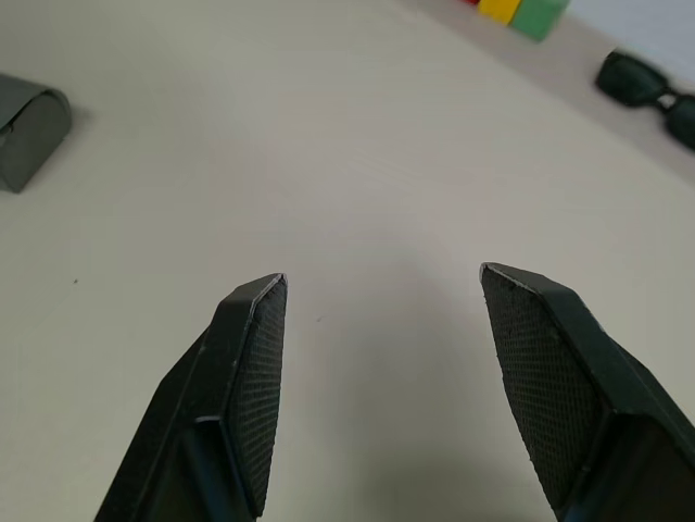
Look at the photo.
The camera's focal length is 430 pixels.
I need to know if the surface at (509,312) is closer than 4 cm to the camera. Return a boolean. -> false
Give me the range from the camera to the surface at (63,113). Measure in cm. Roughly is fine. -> about 24 cm
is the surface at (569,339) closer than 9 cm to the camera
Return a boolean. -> true
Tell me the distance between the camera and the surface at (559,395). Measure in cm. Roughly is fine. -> about 7 cm
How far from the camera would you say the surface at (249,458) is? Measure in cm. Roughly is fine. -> about 7 cm
